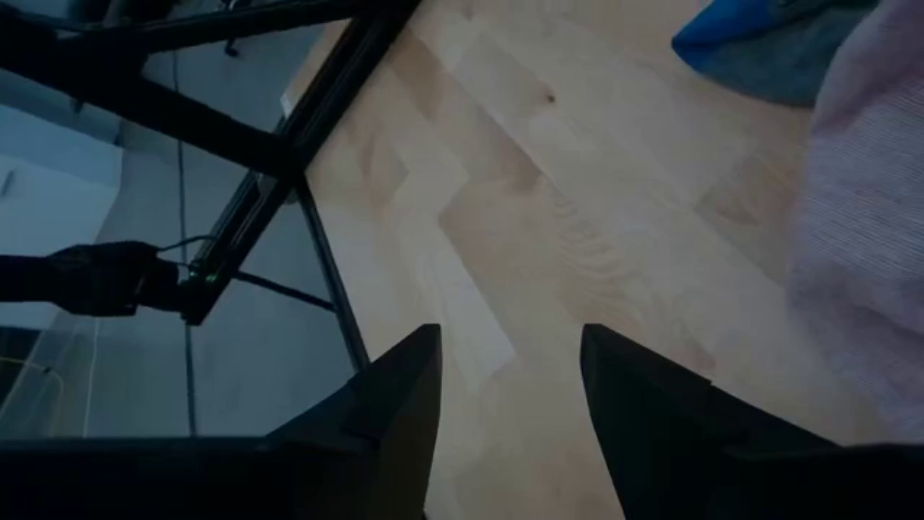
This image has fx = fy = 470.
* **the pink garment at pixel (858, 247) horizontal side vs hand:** right
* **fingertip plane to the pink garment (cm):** 8.7
